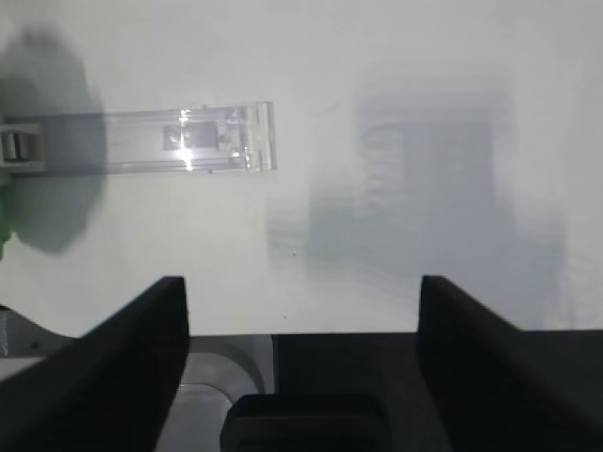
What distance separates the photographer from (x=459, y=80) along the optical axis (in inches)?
10.06

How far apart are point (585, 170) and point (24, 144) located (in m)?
0.30

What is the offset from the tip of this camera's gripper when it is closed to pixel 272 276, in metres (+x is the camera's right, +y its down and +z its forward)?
(-0.018, 0.013, 0.146)

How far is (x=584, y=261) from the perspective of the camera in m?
0.27

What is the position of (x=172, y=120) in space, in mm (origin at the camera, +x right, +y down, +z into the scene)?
(-73, -51, 258)

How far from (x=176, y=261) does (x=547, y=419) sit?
23.1 cm

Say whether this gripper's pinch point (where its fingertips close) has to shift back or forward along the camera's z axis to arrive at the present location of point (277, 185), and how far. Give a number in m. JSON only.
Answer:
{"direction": "forward", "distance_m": 0.139}

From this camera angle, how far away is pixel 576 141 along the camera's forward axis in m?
0.26

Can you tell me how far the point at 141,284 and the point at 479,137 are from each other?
21.1 centimetres

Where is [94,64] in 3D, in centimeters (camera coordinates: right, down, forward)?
(-11.5, -8.1, 25.4)

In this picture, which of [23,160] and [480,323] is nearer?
[480,323]

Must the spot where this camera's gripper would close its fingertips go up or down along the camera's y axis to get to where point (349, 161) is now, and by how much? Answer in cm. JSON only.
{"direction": "up", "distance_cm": 5.4}

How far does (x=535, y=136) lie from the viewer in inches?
10.22

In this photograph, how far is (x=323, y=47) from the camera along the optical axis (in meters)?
0.25

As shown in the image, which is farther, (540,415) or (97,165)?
(97,165)

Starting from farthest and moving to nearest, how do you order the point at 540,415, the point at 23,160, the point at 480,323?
the point at 23,160 > the point at 480,323 > the point at 540,415

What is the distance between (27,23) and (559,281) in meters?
0.33

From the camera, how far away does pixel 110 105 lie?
0.842 ft

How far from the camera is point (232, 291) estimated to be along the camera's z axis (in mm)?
269

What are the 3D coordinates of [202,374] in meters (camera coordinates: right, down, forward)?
(-0.115, 0.183, 0.519)

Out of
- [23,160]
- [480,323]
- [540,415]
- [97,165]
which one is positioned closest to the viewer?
[540,415]

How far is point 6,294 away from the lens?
27.0 cm

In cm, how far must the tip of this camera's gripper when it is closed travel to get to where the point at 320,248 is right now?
14.4

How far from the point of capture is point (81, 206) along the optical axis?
26.4 centimetres

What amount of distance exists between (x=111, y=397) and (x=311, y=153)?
0.646 ft

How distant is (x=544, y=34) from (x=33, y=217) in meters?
0.30

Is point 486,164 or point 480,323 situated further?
point 486,164
